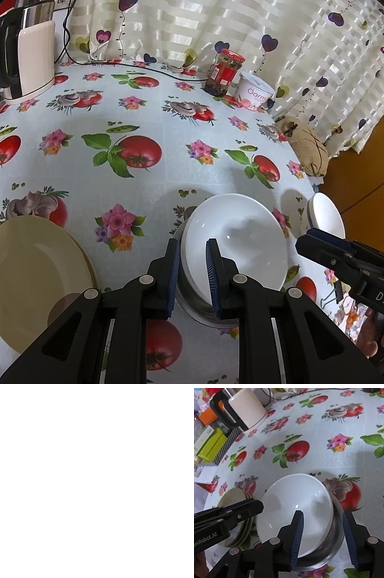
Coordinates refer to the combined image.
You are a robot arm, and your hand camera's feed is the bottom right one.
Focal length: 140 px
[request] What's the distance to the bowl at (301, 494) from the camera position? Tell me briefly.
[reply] Depth: 0.198 metres.
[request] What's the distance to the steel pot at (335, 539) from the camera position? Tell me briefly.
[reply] Depth: 0.150 metres.
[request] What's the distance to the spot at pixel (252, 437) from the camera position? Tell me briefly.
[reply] Depth: 0.515 metres.
